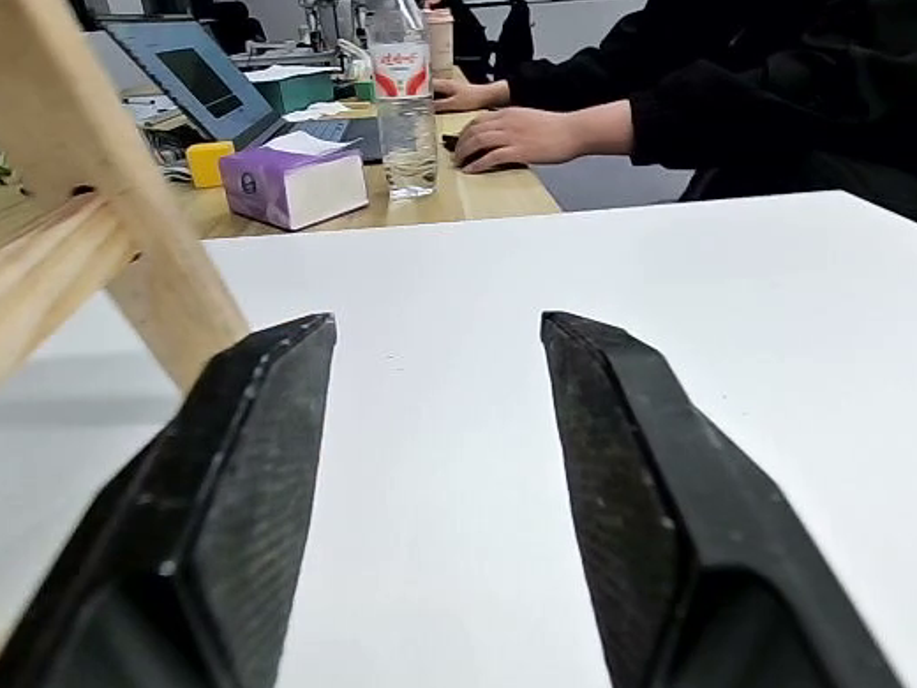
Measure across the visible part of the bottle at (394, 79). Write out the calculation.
Actual span ≈ 5.4 cm
Edges: (376, 82), (429, 75)
Apparent span = √((429 - 376)² + (82 - 75)²) = 53 px
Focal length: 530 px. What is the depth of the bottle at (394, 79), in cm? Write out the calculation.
Depth = focal length · actual span / apparent span = 530 · 5.4 / 53 = 54.0 cm
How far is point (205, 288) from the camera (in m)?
0.213
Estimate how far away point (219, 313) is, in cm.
21.9
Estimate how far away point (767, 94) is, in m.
0.587
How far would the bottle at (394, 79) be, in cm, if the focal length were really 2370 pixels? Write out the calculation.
Depth = focal length · actual span / apparent span = 2370 · 5.4 / 53 = 241.5 cm
